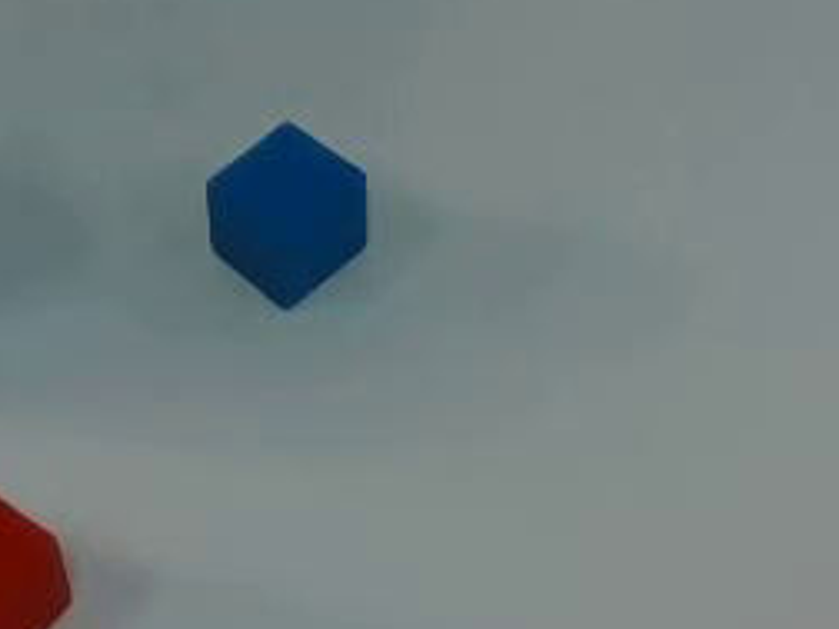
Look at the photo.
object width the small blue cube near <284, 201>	3.9 cm.
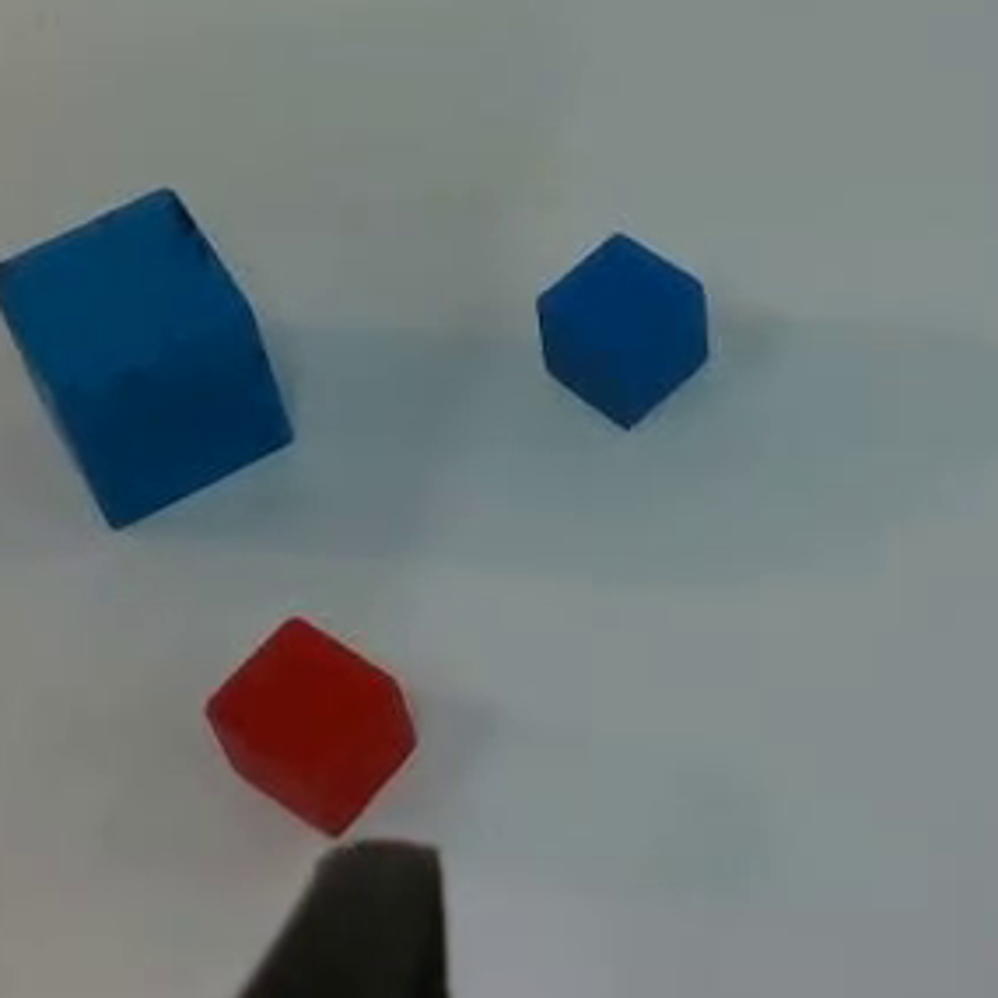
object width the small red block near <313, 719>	3.8 cm.
